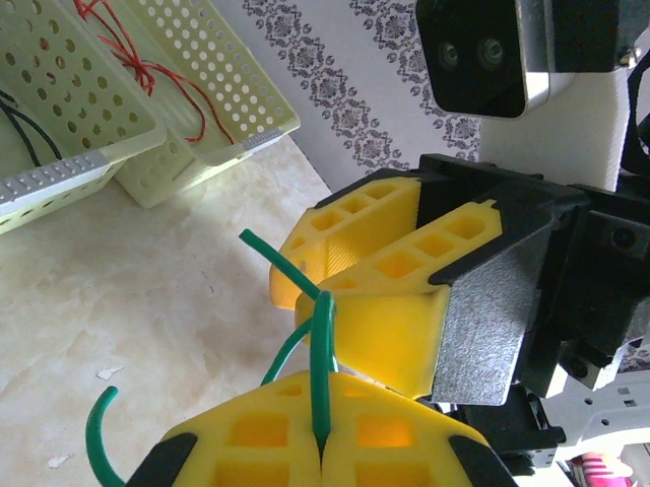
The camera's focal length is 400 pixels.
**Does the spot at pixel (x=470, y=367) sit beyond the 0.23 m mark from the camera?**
no

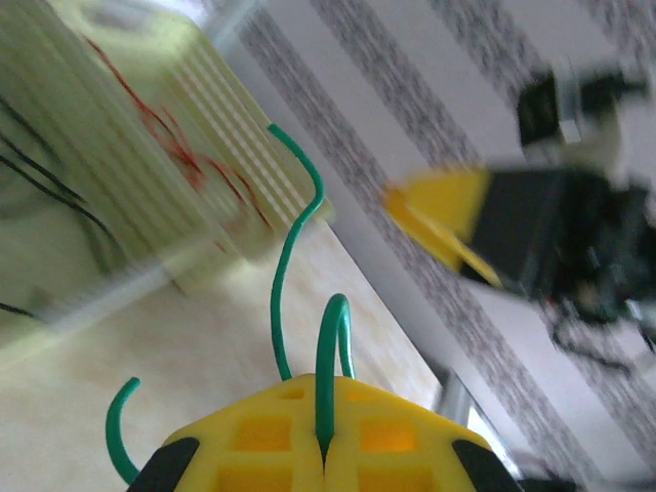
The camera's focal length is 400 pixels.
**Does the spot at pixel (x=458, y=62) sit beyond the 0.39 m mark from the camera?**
yes

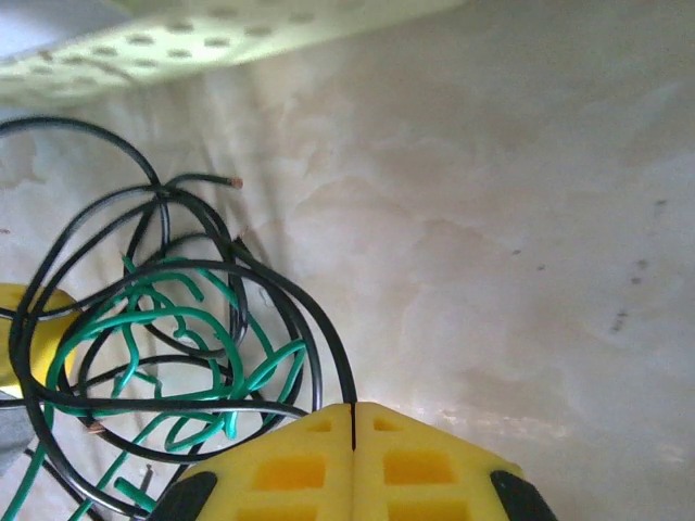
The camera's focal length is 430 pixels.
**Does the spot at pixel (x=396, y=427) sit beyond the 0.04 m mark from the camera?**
yes

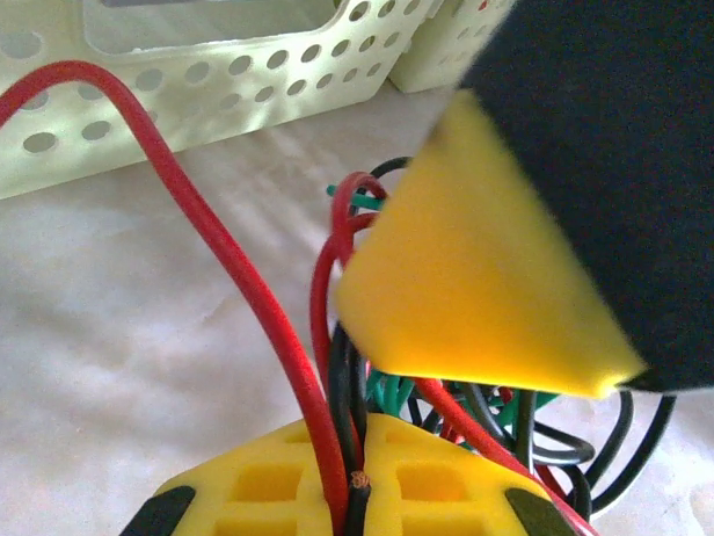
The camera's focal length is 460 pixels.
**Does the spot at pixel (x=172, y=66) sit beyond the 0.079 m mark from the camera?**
yes

